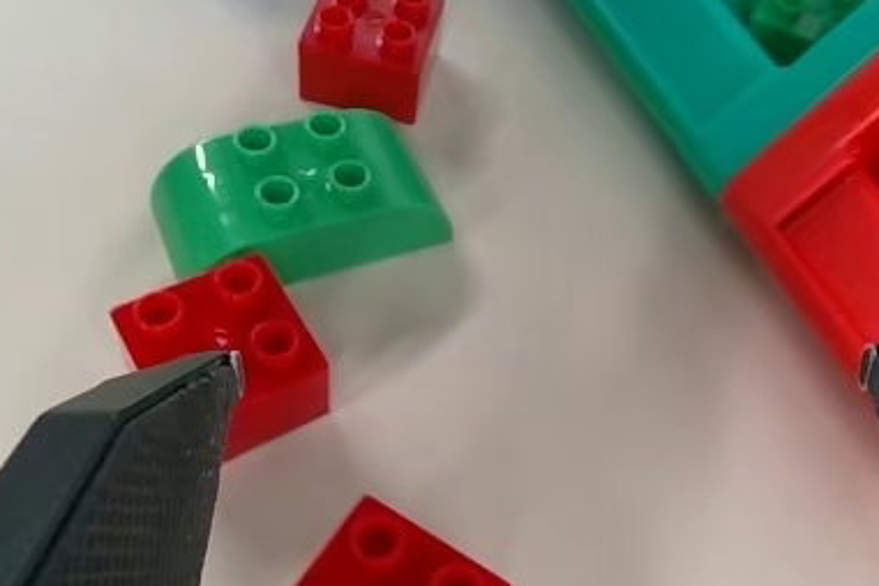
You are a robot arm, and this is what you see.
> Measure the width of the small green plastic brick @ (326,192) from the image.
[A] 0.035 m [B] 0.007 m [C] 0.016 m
A
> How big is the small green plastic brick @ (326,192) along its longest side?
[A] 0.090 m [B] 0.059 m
B
